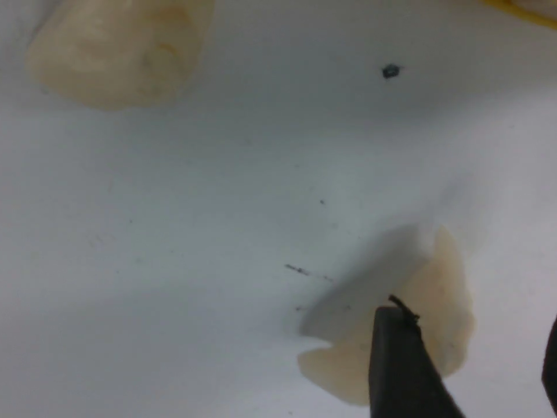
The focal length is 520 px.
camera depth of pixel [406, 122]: 13.6 centimetres
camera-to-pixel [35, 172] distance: 15.3 centimetres
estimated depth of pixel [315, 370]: 16.3 centimetres
